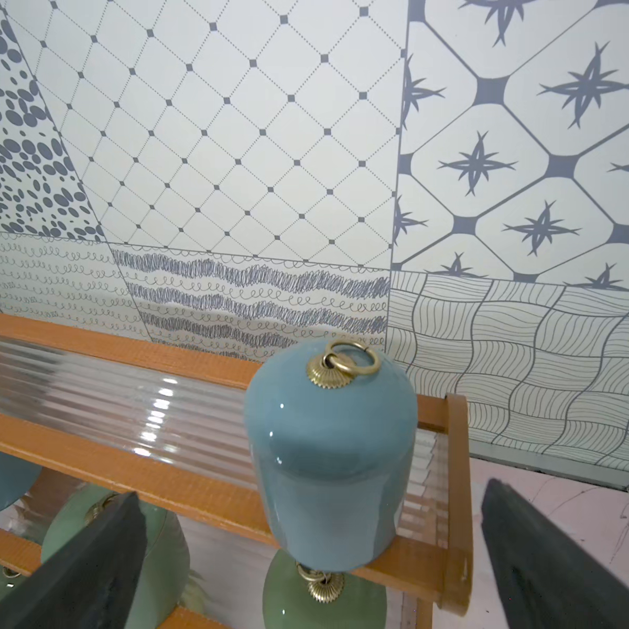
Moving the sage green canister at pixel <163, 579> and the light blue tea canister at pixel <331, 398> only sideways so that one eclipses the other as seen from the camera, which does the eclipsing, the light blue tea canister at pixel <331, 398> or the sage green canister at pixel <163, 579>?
the light blue tea canister
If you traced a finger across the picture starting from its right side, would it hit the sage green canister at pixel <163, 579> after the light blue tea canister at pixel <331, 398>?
yes
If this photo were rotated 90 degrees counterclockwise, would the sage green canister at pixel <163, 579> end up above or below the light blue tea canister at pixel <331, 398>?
below
